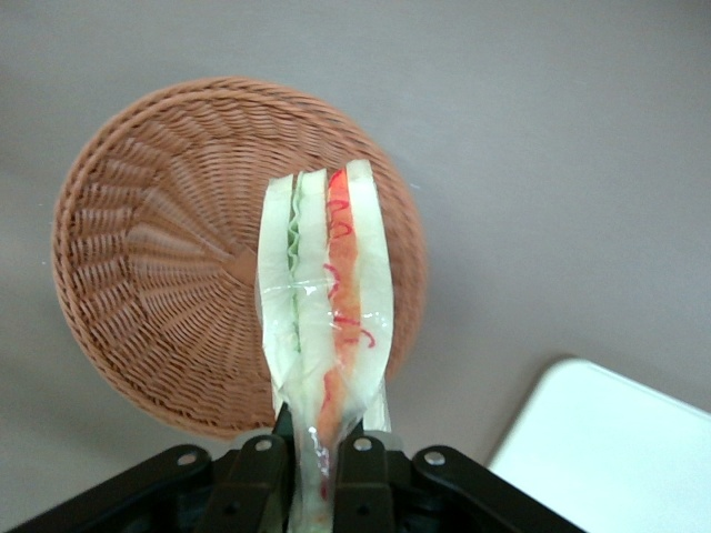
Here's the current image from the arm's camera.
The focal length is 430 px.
Distance between point <492, 284> and the tray at <617, 455> please
Give it in inches. 8.8 inches
Distance between the basket at <168, 278> and the sandwich at <326, 301> please
Give it in inches. 10.8 inches
Distance between point <192, 472> and point <559, 130> please
Give it in inches. 14.6 inches
Distance between point <587, 473> and point <132, 473> please
Give it in inches. 18.2 inches
Distance between point <600, 351> and point <73, 289> please
Give it in inches. 18.3 inches
